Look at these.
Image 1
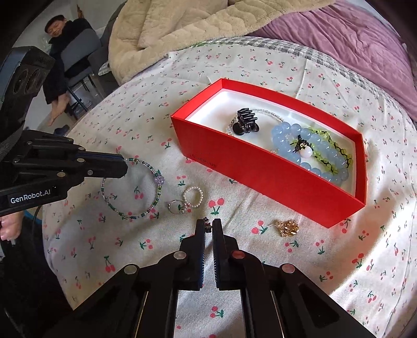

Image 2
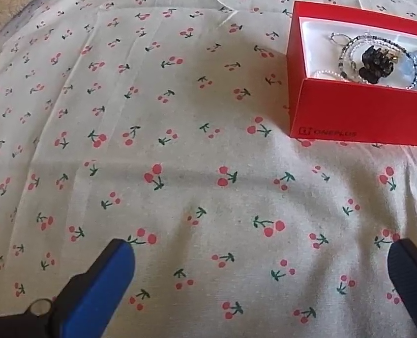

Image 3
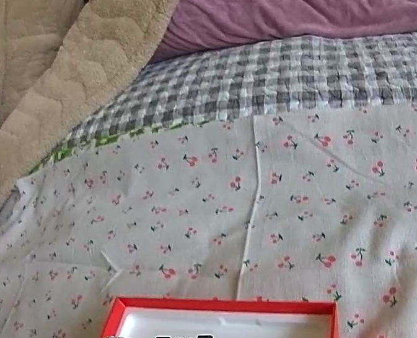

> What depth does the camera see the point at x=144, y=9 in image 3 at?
The estimated depth of the point at x=144, y=9 in image 3 from the camera is 631 millimeters.
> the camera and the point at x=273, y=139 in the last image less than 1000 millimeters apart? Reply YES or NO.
YES.
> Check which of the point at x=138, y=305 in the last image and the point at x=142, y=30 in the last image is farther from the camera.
Of the point at x=138, y=305 in the last image and the point at x=142, y=30 in the last image, the one with the larger depth is the point at x=142, y=30 in the last image.
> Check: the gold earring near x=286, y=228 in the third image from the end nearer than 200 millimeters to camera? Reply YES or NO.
YES.
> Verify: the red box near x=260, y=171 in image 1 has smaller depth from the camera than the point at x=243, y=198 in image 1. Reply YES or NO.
YES.
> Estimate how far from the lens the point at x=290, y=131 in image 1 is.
In camera coordinates, the point at x=290, y=131 in image 1 has a depth of 132 millimeters.
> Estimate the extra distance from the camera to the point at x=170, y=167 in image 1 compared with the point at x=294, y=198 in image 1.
Relative to the point at x=294, y=198 in image 1, the point at x=170, y=167 in image 1 is further back by 50 millimeters.
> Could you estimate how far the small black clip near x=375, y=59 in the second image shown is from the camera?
Seen from the camera, the small black clip near x=375, y=59 in the second image shown lies at a depth of 170 millimeters.
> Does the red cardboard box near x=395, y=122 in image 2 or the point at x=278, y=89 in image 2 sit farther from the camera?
Comparing how far the red cardboard box near x=395, y=122 in image 2 and the point at x=278, y=89 in image 2 are from the camera, the farther is the point at x=278, y=89 in image 2.
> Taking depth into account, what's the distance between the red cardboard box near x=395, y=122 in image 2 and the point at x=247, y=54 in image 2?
The direct distance between the red cardboard box near x=395, y=122 in image 2 and the point at x=247, y=54 in image 2 works out to 128 millimeters.
